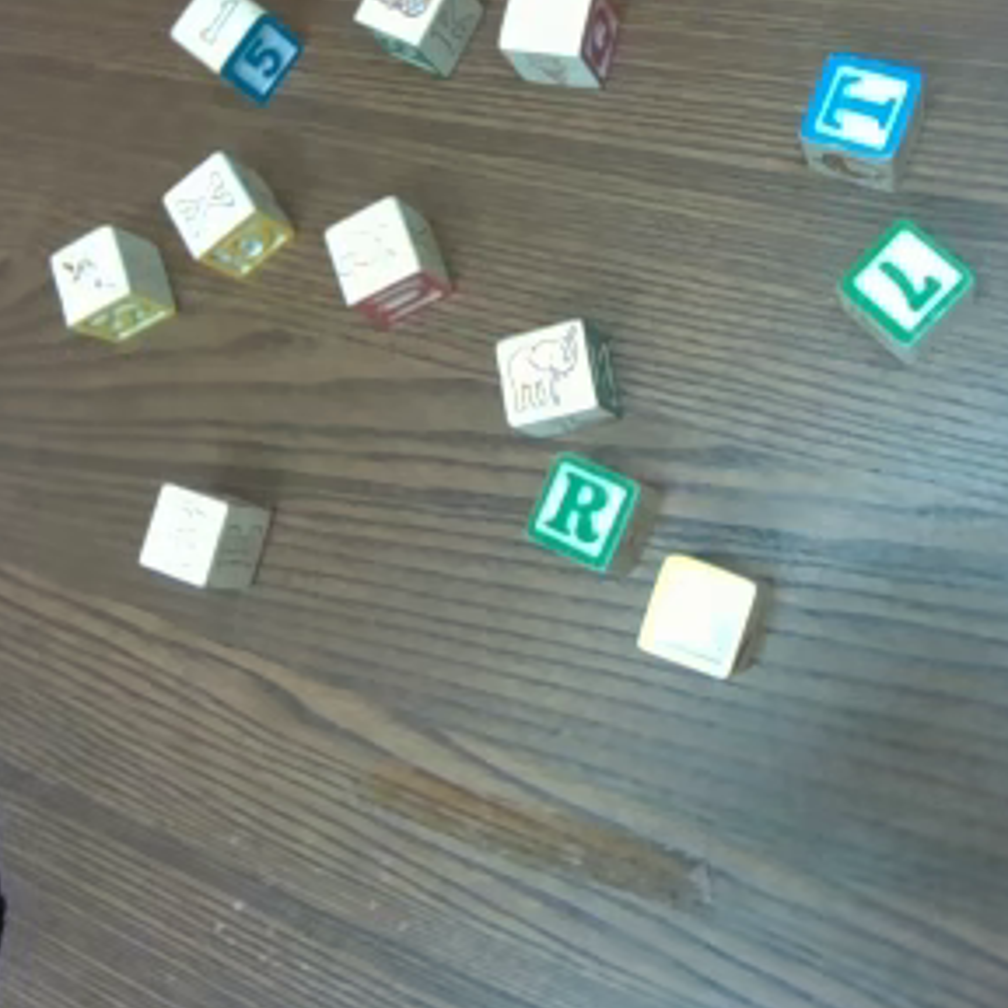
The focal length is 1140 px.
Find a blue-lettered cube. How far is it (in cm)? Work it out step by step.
Pixel: (859, 120)
Opposite edges: (809, 102), (910, 133)
Size in the image = sqrt((910 - 809)^2 + (133 - 102)^2) = 106 px
True size: about 3.2 cm
Depth = focal length * true size / size in the image = 1140 * 3.2 / 106 = 34.4 cm
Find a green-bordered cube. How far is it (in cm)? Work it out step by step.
Pixel: (904, 285)
Opposite edges: (869, 327), (937, 247)
Size in the image = sqrt((937 - 869)^2 + (327 - 247)^2) = 105 px
True size: about 3.1 cm
Depth = focal length * true size / size in the image = 1140 * 3.1 / 105 = 33.7 cm
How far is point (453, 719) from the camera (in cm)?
39.0
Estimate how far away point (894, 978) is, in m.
0.336
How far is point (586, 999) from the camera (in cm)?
36.3
